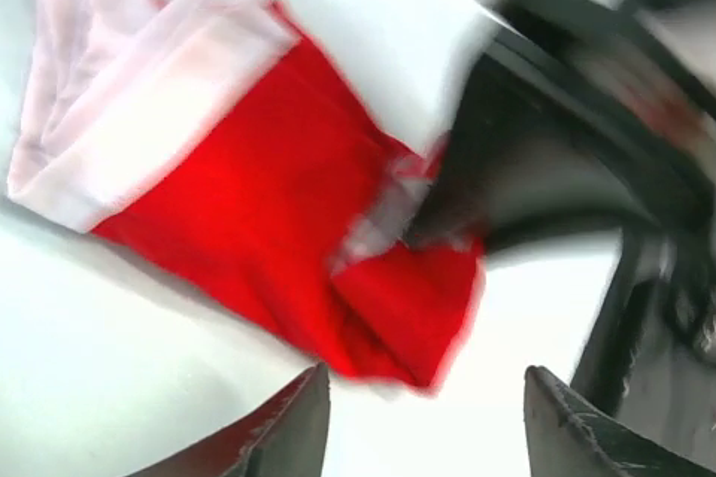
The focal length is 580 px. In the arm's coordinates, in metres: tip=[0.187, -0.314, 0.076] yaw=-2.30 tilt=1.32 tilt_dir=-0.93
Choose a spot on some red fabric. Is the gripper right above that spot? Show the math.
Red fabric: at (249, 219)
Where the gripper would land: (298, 425)
Gap right in the image ~ -0.036 m
Gap up in the image ~ 0.055 m
Image right, in the arm's axes = (cos(yaw), sin(yaw)) = (cos(-2.30), sin(-2.30)) = (-0.666, -0.746)
Image up, in the arm's axes = (-sin(yaw), cos(yaw)) = (0.746, -0.666)
Move = gap right * image right + gap up * image up = -0.036 * (-0.666, -0.746) + 0.055 * (0.746, -0.666) = (0.065, -0.010) m
New position = tip + move = (0.187, -0.314) + (0.065, -0.010) = (0.252, -0.324) m
Length of the move = sqrt(0.065**2 + (-0.010)**2) = 0.066 m
Lined up (within 0.02 m)? 0.066 >= 0.02, so no
